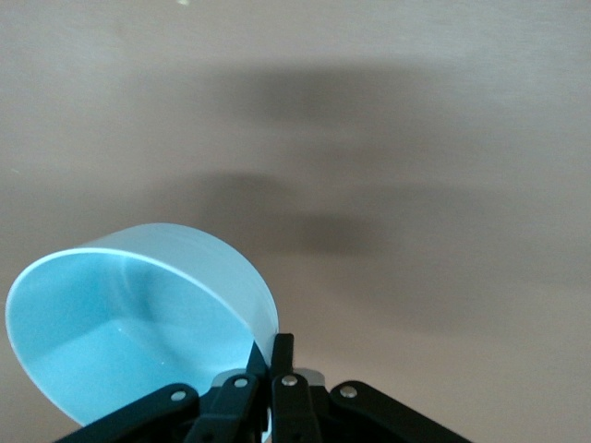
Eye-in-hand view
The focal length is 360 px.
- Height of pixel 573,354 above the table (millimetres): 0
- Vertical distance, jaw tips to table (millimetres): 129
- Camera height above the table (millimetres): 249
